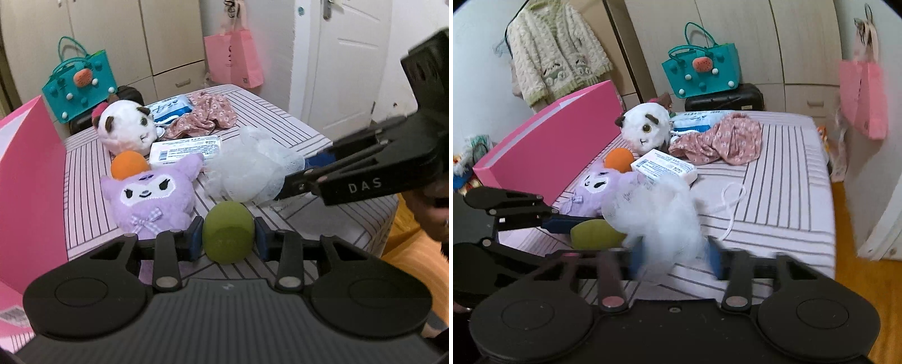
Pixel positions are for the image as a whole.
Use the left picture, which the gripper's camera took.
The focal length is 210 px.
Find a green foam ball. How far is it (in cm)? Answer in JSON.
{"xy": [228, 231], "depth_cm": 13.1}
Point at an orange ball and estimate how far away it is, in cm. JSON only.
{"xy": [129, 165], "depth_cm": 19.6}
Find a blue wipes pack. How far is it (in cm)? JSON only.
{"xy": [171, 108], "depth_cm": 28.8}
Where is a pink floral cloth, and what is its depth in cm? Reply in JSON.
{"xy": [202, 115], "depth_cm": 27.3}
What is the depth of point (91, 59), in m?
0.597
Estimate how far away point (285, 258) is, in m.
0.079
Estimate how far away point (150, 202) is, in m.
0.148
